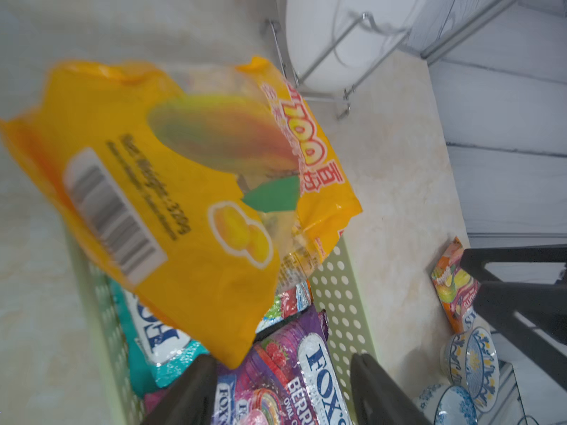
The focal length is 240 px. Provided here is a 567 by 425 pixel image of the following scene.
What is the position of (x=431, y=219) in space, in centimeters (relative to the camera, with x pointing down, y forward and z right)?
(1.4, 49.9, 30.4)

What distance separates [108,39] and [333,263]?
302 millimetres

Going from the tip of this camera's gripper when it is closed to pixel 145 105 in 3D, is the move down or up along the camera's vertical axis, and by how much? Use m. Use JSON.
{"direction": "up", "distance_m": 0.097}

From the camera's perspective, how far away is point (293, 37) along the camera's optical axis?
0.25 m

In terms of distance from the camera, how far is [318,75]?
11.77 inches

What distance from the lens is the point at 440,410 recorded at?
326mm

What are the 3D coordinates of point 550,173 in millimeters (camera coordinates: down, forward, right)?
(-72, 482, 519)

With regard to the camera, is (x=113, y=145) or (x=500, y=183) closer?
(x=113, y=145)

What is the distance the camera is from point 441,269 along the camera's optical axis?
1.455 ft

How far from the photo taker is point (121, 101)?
9.5cm

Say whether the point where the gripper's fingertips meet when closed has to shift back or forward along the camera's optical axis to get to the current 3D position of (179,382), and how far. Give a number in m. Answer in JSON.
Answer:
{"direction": "back", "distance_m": 0.021}

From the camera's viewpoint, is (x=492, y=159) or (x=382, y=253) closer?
(x=382, y=253)

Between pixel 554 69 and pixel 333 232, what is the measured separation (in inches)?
24.47

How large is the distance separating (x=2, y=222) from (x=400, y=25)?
423 mm

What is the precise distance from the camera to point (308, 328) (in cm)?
21.4

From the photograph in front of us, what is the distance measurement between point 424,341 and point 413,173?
29.7 cm

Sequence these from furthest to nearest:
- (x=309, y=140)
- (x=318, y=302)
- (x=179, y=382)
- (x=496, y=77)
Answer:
(x=496, y=77), (x=318, y=302), (x=309, y=140), (x=179, y=382)

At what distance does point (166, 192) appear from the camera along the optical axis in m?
0.09

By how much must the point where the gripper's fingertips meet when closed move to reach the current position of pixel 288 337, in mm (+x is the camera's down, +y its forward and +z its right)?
(47, 111, 7)

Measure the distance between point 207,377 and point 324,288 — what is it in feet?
0.60

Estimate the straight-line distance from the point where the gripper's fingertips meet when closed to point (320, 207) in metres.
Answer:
0.09

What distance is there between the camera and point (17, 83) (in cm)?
19.3

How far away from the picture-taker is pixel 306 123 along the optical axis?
0.16 meters

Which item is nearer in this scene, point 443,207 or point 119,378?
point 119,378

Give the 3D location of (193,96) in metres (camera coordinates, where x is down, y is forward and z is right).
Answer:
(-0.052, 0.116, -0.043)

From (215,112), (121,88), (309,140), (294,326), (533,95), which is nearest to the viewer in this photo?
(121,88)

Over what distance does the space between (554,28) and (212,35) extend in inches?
24.10
